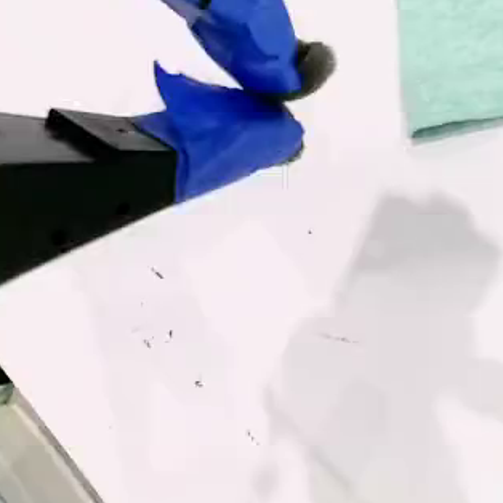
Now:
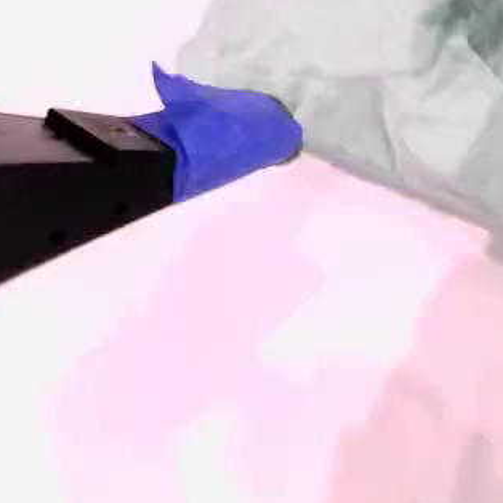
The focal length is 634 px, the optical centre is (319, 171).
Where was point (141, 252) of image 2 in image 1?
out of view
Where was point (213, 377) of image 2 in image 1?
[372, 85]
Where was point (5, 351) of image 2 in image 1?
[108, 28]
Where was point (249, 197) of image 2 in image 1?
out of view
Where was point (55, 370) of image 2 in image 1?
[168, 56]
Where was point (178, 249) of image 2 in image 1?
out of view
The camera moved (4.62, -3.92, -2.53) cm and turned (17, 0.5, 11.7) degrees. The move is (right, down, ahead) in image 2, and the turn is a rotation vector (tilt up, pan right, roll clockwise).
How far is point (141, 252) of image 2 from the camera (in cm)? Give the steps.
Same point in image 1: out of view, so can't triangulate
Depth: about 21.8 cm
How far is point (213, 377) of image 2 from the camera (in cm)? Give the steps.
Same point in image 1: (372, 85)
Lens distortion: small
Corrected for the turn = (372, 85) rotated by (-17, -0.5, -11.7) degrees = (367, 265)
Parallax in x = 367 - 213 = 154 px
Pixels from centre = 367 - 319 = 48 px
Depth = (focal length * move right - pixels from centre * move ahead) / parallax = (634 * 4.62 - 48 * (-2.53)) / 154 = (2929.08 - (-121.44)) / 154 = 3050.52 / 154 = 19.8 cm
